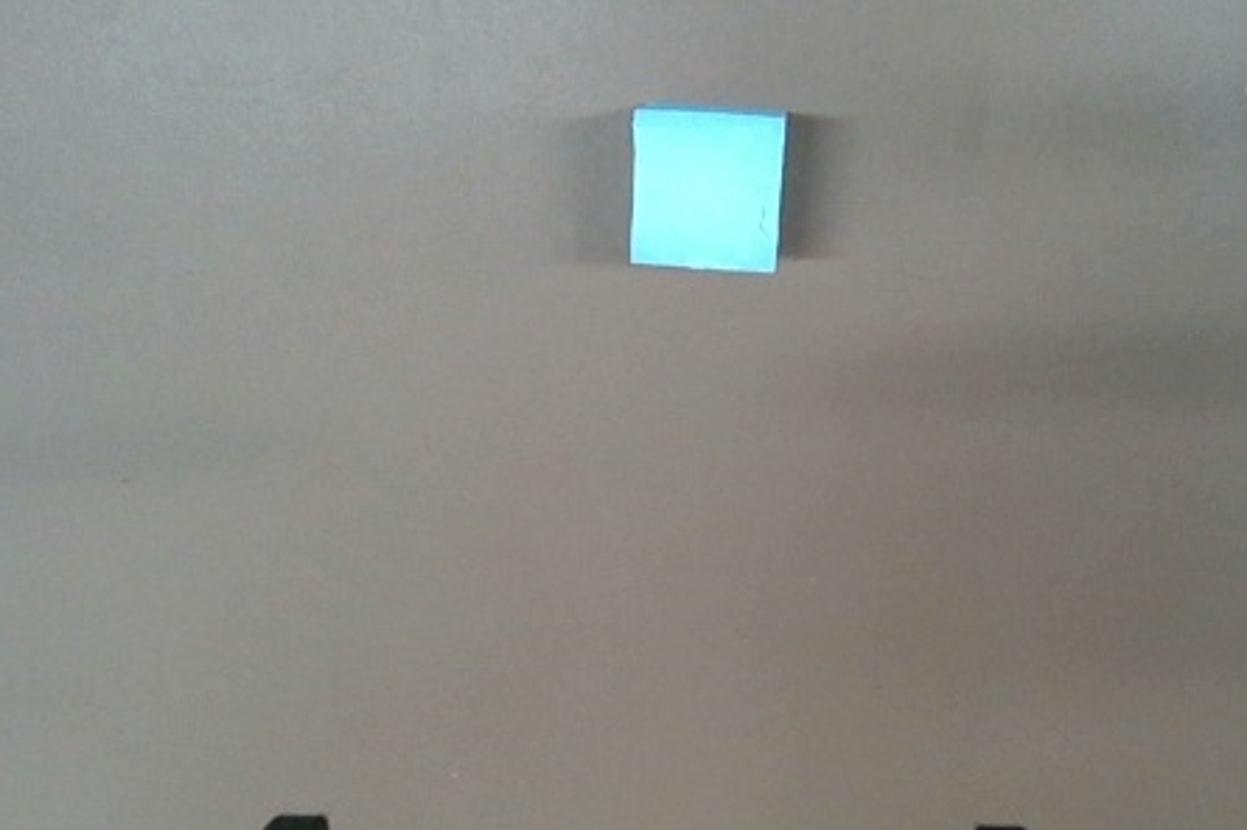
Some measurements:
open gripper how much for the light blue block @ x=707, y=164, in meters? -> 0.057 meters.
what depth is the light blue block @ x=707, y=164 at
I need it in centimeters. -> 42.4 centimeters.
